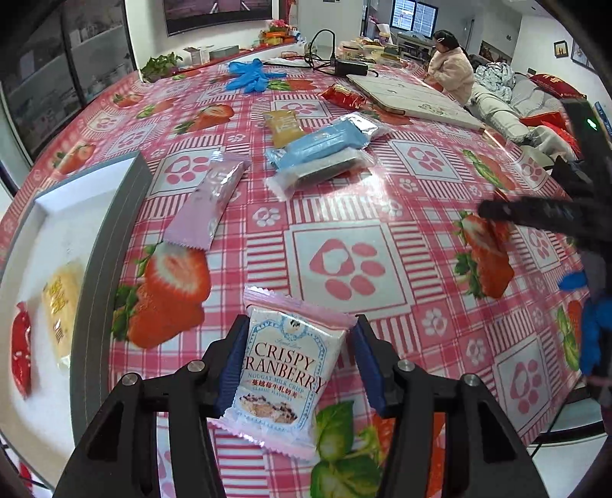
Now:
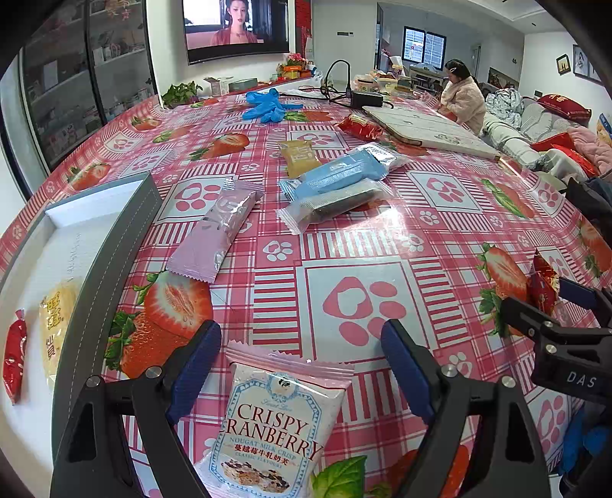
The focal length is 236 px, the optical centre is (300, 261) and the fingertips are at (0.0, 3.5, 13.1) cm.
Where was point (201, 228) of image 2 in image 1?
[193, 200]
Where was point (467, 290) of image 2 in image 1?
[443, 252]
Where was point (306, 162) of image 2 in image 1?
[290, 132]
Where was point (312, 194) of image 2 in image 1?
[297, 163]
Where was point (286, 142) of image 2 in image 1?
[271, 113]
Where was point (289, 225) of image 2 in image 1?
[276, 193]
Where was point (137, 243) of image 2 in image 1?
[132, 219]
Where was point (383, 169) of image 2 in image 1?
[365, 138]
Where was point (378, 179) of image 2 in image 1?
[360, 148]
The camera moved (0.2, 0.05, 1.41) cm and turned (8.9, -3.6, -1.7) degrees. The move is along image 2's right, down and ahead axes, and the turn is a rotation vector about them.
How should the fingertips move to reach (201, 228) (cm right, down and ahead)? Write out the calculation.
In image 1: (193, 200)
Lens distortion: too large to triangulate
Depth by eye ≈ 14.8 cm
Right of the camera ≈ -6.7 cm
Down from the camera ≈ -2.3 cm
From the fingertips = (right, down, depth) - fingertips = (-6.7, -2.3, 14.8) - (0.0, 3.5, 13.1) = (-6.7, -5.8, 1.7) cm
Would closing now pinch that exact spot? no
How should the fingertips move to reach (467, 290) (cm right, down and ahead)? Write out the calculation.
In image 1: (443, 252)
Lens distortion: too large to triangulate
Depth by eye ≈ 13.0 cm
Right of the camera ≈ 11.4 cm
Down from the camera ≈ 1.9 cm
From the fingertips = (right, down, depth) - fingertips = (11.4, 1.9, 13.0) - (0.0, 3.5, 13.1) = (11.4, -1.6, -0.1) cm
Would closing now pinch that exact spot? no
